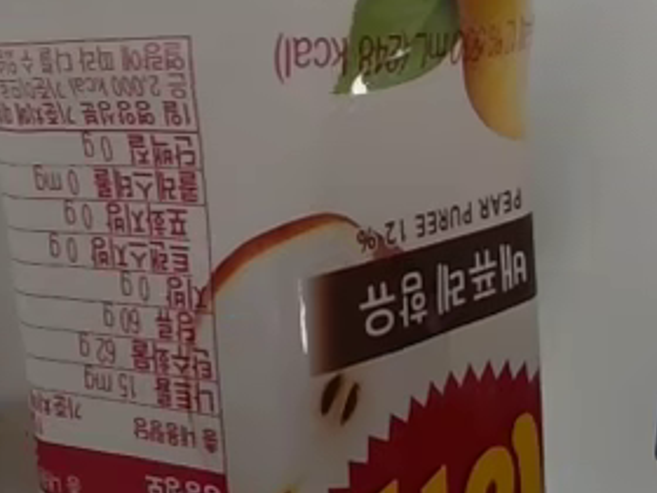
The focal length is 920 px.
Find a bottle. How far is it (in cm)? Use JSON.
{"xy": [263, 184], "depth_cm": 8.8}
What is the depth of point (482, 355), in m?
0.10
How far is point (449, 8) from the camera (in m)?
0.09
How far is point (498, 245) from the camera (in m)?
0.10
